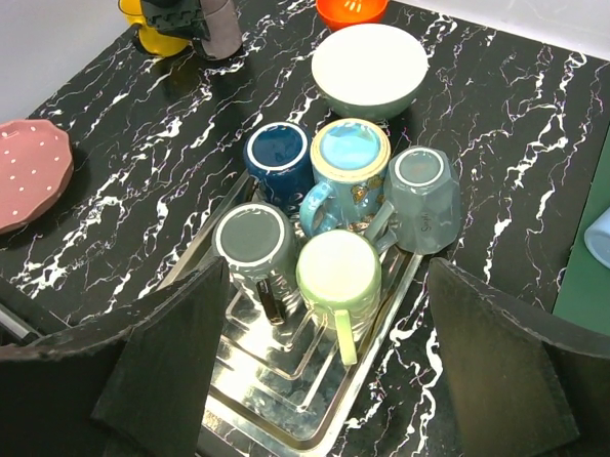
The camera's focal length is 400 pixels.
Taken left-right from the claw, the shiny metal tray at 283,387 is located 4.9cm to the left.
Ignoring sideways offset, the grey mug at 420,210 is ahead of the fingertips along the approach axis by 17.5cm.
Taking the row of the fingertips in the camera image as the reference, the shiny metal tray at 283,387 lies below it.
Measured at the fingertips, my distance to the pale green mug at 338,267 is 23.5cm.
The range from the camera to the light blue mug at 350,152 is 41.3cm.
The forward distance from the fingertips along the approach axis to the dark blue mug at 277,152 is 27.0cm.
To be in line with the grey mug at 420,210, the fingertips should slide 8.9cm to the right.
